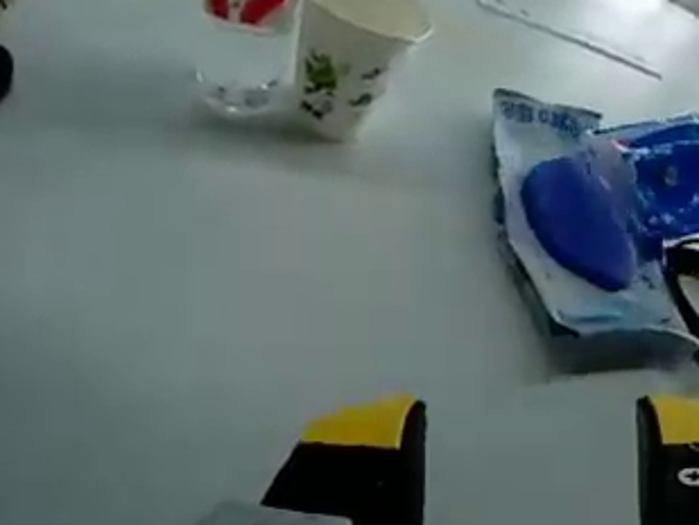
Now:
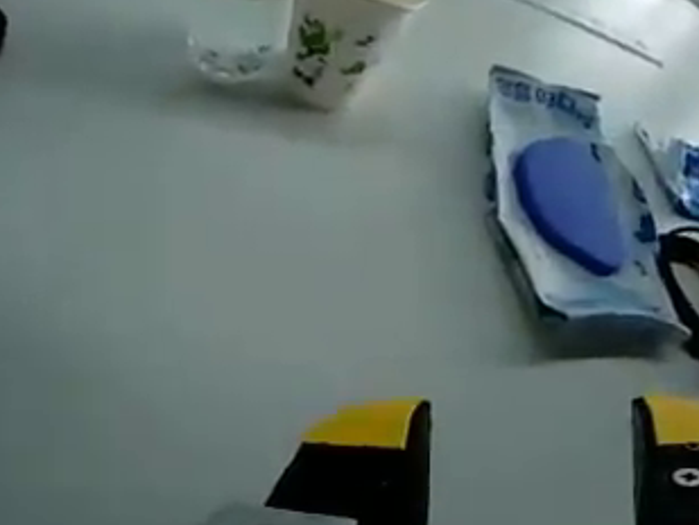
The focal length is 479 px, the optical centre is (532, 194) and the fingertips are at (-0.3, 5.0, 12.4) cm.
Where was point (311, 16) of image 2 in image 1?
[317, 52]
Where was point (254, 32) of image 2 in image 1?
[261, 68]
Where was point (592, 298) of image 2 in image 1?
[603, 315]
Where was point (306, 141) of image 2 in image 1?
[315, 171]
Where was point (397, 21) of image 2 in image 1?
[401, 53]
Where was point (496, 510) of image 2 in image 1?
[510, 521]
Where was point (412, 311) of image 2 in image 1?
[427, 335]
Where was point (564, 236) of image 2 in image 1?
[573, 255]
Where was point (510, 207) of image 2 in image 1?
[518, 228]
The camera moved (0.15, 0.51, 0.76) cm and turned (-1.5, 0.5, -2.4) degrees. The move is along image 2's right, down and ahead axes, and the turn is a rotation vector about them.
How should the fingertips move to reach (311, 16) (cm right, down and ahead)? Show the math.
In image 1: (317, 52)
Lens distortion: too large to triangulate
Estimated depth ≈ 20.8 cm
Right of the camera ≈ -11.0 cm
Down from the camera ≈ -8.8 cm
From the fingertips = (right, down, depth) − fingertips = (-11.0, -8.8, 20.8) − (-0.3, 5.0, 12.4) = (-10.7, -13.8, 8.4) cm
Would the fingertips close on that exact spot? no
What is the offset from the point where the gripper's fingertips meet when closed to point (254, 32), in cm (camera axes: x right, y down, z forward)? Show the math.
In image 1: (261, 68)
Lens distortion: too large to triangulate
Estimated depth ≈ 20.7 cm
Right of the camera ≈ -14.4 cm
Down from the camera ≈ -8.3 cm
From the fingertips = (right, down, depth) − fingertips = (-14.4, -8.3, 20.7) − (-0.3, 5.0, 12.4) = (-14.1, -13.3, 8.3) cm
Would the fingertips close on that exact spot? no
